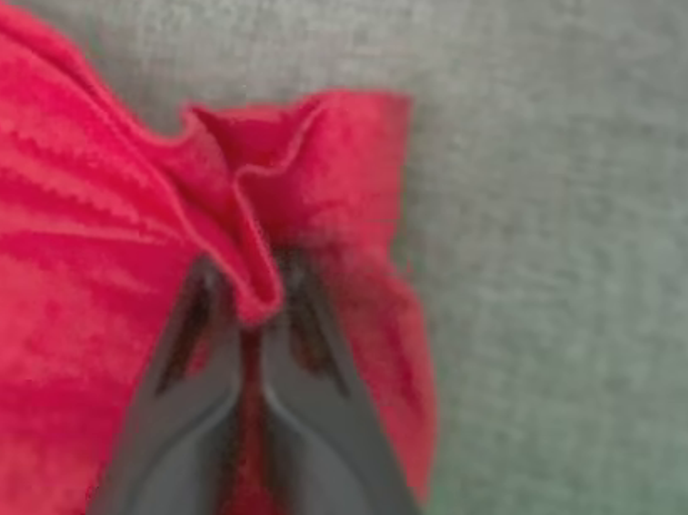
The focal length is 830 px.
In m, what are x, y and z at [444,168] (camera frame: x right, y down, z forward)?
(0.013, -0.011, 0.105)

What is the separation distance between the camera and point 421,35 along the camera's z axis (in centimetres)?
10.5

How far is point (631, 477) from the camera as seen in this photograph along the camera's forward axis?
10.3 centimetres

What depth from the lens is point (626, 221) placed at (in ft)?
0.336

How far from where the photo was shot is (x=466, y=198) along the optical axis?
10.5 cm

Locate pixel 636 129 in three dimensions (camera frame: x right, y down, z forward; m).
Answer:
(0.035, -0.016, 0.102)

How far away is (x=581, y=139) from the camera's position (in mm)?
103

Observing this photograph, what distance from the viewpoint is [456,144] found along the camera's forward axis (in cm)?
10.5

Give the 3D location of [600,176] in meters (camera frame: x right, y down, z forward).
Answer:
(0.031, -0.010, 0.103)

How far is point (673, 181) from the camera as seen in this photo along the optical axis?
0.334 feet

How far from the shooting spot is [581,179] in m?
0.103

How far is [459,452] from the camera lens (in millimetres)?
106
